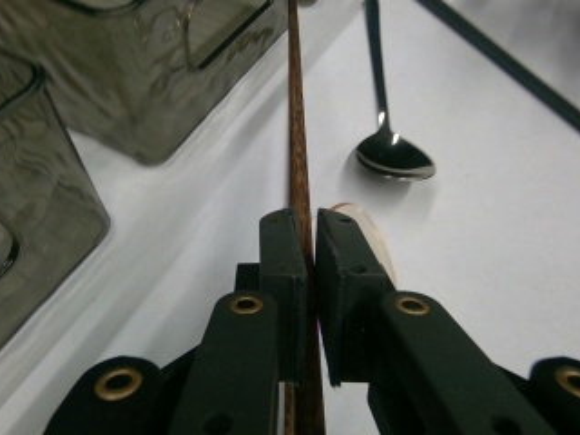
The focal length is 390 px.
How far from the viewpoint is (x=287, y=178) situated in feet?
0.62

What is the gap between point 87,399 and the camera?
2.03 inches

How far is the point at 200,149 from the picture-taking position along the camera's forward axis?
7.62 inches

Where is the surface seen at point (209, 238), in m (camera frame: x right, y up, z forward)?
(-0.035, -0.009, 0.167)

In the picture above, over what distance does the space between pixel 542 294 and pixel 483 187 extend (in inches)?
2.21

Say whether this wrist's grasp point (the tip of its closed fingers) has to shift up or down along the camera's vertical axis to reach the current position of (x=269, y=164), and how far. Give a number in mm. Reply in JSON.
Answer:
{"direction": "up", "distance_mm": 33}

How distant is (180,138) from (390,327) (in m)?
0.15

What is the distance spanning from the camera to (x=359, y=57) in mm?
247

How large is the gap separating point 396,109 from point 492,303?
0.12 meters

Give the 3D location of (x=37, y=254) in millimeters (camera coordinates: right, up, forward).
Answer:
(-86, -13, 128)

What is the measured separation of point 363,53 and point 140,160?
15.5cm

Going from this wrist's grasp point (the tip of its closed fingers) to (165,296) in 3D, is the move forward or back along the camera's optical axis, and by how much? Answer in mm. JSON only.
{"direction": "forward", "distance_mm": 39}

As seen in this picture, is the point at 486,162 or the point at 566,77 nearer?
the point at 486,162

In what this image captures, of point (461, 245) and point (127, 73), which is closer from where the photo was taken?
point (127, 73)

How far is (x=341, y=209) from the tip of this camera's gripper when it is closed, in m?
0.06

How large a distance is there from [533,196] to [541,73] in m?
0.11

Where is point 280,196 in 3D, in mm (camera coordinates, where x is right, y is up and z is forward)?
(-5, 10, 183)

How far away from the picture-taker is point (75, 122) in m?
0.18

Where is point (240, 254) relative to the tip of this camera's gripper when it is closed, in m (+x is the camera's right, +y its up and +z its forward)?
(-0.025, -0.009, 0.052)

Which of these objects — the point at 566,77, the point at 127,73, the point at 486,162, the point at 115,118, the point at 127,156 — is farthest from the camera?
the point at 566,77

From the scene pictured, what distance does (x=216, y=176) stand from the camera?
0.608 ft

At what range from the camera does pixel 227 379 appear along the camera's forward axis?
0.05 meters

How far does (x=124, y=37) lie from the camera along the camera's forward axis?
12.8 cm

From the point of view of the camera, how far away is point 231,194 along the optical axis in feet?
0.59

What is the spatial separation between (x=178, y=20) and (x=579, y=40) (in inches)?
10.98

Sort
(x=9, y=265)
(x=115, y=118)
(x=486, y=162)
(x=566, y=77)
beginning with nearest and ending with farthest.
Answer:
1. (x=9, y=265)
2. (x=115, y=118)
3. (x=486, y=162)
4. (x=566, y=77)

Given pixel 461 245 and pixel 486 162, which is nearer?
pixel 461 245
